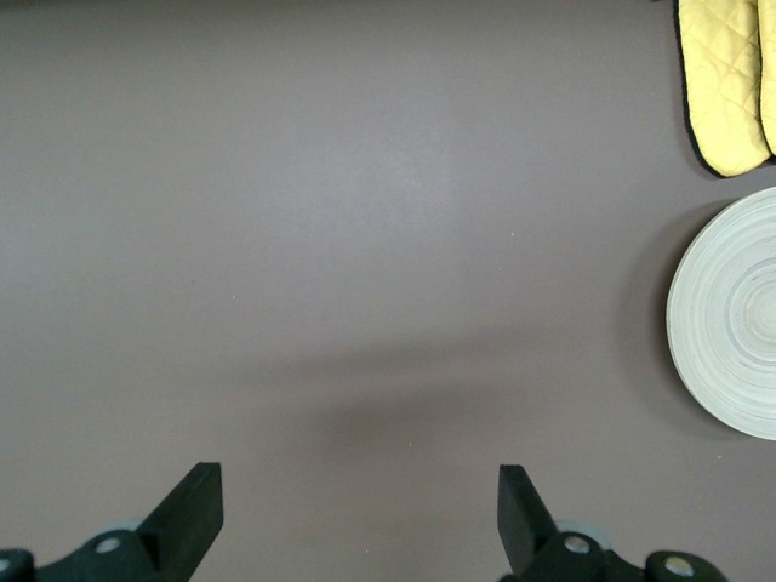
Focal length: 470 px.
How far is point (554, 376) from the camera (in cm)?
56.9
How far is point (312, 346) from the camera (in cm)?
56.1
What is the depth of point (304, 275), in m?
0.553
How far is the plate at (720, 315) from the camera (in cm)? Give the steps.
Actual size ≈ 24.7 cm
Opposite edges: (721, 212), (721, 420)
Size in the image = 420 - 212 = 208 px
Depth = focal length * actual size / size in the image = 470 * 24.7 / 208 = 55.8 cm
